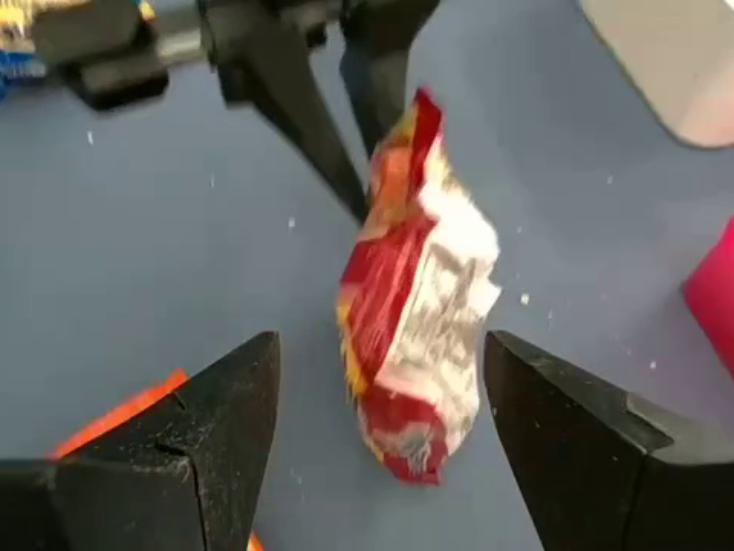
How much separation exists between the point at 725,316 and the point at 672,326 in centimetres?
2.5

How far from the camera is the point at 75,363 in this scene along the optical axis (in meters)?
0.235

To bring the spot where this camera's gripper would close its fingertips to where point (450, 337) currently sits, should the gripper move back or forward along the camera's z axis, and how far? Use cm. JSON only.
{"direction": "forward", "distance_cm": 4.2}

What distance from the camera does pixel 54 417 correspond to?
222 millimetres

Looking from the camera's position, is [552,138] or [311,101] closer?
[311,101]

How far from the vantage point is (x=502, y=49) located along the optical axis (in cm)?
36.7

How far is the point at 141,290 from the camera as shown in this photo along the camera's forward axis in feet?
0.842

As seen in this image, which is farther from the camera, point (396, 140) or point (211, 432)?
point (396, 140)

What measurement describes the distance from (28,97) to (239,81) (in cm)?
24.0

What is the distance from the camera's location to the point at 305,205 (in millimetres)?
288

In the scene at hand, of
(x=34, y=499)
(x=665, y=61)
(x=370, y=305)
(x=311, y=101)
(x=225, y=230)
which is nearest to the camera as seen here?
(x=34, y=499)

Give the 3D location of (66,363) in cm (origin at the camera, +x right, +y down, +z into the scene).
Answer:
(-14.6, 4.3, 23.5)

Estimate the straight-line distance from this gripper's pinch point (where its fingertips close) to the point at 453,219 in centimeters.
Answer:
5.1

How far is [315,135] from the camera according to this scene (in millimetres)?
173

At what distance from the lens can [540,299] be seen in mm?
264

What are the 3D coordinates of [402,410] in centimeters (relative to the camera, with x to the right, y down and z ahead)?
(1.1, 4.1, 14.9)

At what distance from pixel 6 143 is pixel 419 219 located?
29.9cm

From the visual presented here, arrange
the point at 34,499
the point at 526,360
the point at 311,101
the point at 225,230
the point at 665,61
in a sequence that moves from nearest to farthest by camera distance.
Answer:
the point at 34,499
the point at 526,360
the point at 311,101
the point at 225,230
the point at 665,61

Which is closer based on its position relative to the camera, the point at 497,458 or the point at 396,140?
the point at 396,140

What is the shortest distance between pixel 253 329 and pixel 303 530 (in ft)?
0.312

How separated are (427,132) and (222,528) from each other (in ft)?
0.390

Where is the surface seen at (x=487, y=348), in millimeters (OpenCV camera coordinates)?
(26, 16, 108)

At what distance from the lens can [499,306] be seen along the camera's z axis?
261mm

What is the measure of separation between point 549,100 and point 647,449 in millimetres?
326

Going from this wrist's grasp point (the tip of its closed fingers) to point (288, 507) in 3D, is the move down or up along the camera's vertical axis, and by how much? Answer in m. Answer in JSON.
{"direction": "down", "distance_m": 0.079}

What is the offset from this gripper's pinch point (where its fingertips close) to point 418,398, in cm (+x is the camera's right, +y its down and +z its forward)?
(0.9, 1.7, 3.8)

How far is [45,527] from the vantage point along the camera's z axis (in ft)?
0.111
